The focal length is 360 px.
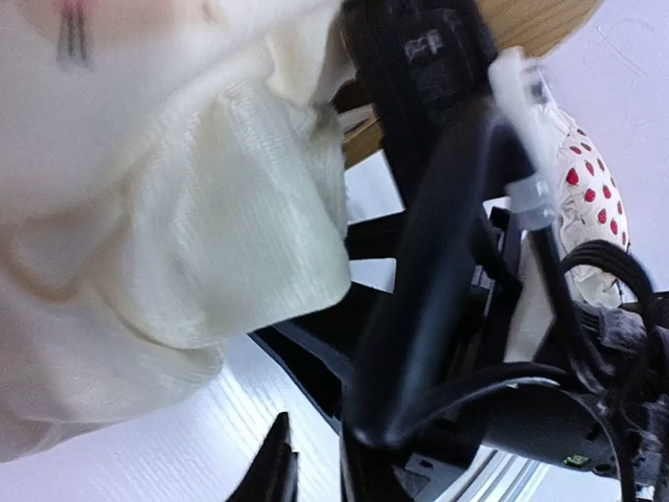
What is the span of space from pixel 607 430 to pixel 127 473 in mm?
194

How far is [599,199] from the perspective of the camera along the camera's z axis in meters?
0.32

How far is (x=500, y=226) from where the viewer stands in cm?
11.9

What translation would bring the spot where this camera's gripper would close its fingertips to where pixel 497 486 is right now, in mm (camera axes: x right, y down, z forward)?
(149, 155, 139)

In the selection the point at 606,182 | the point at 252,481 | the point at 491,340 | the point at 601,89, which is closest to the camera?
the point at 252,481

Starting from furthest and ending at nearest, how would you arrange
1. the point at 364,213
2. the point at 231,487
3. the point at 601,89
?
1. the point at 601,89
2. the point at 364,213
3. the point at 231,487

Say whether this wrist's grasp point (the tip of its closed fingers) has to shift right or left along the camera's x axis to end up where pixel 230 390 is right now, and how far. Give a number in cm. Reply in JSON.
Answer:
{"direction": "left", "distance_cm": 4.6}

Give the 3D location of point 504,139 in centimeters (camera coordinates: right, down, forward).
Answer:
(3.1, -1.8, 5.5)

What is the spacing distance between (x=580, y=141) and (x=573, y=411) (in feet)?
1.34

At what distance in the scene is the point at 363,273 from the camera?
8.29 inches

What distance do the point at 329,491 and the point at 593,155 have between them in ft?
1.45

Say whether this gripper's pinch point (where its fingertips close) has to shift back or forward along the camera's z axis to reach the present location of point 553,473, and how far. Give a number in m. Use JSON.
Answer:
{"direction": "forward", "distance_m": 0.190}

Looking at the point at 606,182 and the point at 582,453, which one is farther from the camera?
the point at 606,182

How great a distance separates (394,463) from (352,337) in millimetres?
34

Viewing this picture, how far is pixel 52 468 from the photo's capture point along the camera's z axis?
11.2 centimetres

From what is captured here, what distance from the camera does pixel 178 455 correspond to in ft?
0.47

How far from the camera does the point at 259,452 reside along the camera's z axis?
0.07 meters

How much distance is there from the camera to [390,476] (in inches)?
2.45

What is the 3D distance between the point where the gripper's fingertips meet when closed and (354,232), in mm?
73

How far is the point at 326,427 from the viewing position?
0.18 metres

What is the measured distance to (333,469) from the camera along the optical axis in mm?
181

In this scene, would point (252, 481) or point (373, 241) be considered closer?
point (252, 481)

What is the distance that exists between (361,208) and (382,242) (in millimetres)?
89

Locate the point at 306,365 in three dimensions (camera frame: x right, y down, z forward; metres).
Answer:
(-0.007, 0.045, 0.129)

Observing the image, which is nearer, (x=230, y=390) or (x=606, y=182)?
(x=230, y=390)

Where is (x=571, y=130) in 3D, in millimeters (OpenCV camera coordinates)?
(318, -148, 366)

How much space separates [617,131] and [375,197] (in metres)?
0.45
